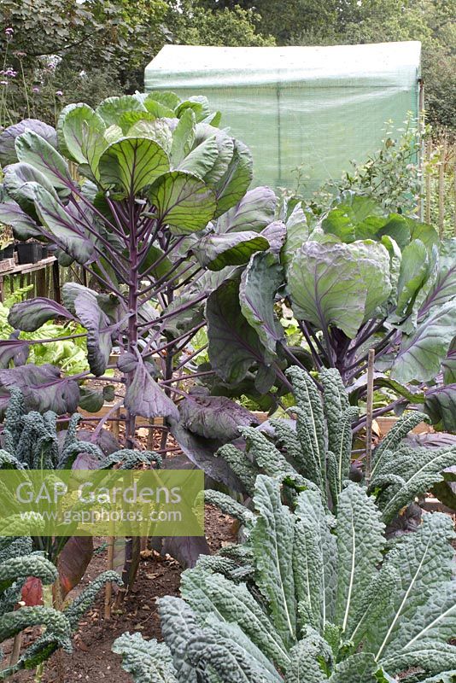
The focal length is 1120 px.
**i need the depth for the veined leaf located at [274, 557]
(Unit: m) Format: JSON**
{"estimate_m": 2.04}

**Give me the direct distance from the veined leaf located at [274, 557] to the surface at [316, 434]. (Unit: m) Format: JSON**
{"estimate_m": 0.37}

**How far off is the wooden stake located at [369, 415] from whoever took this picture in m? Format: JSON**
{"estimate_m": 2.32}

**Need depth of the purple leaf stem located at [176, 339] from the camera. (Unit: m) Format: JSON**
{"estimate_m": 2.78}

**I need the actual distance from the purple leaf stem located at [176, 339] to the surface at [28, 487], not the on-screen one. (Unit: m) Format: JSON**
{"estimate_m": 0.65}

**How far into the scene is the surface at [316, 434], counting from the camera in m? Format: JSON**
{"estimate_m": 2.34}

